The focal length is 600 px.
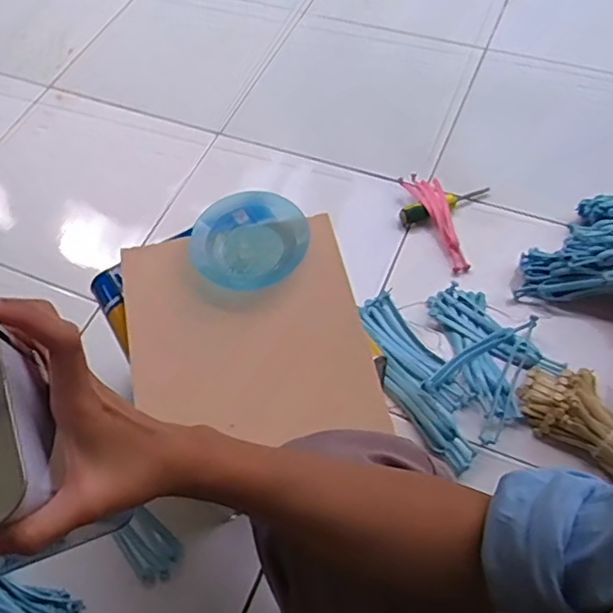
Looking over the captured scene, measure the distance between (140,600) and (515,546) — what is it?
531mm

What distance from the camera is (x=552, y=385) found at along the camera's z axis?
30.54 inches

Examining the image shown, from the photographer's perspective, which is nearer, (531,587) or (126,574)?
(531,587)

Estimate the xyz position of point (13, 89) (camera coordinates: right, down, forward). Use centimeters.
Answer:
(-58.6, -43.5, 118.3)

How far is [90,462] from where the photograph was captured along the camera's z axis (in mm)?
294

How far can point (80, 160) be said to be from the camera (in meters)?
1.25

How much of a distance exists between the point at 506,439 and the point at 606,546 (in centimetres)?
49.7

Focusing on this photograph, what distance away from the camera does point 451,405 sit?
0.79m

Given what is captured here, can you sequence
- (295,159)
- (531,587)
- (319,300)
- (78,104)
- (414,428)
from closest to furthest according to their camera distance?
(531,587)
(319,300)
(414,428)
(295,159)
(78,104)

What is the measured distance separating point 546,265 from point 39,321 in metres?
0.75

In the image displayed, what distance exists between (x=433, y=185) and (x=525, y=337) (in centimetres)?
30.1

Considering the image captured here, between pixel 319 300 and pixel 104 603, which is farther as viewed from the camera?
pixel 104 603

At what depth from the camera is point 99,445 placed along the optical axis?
0.30 metres

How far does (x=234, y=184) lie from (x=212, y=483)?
84.8 cm

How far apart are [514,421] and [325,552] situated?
0.49 meters

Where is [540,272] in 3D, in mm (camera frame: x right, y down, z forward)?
(330, -49, 860)

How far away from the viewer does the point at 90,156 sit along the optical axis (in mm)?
1233

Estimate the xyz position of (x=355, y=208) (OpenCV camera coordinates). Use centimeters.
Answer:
(8.4, -17.0, 104.0)

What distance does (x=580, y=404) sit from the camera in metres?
0.75

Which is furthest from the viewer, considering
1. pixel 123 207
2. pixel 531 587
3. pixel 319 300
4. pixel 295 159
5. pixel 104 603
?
pixel 123 207

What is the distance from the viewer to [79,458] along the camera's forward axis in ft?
0.95

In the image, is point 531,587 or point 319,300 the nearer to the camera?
point 531,587

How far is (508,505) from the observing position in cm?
34.9
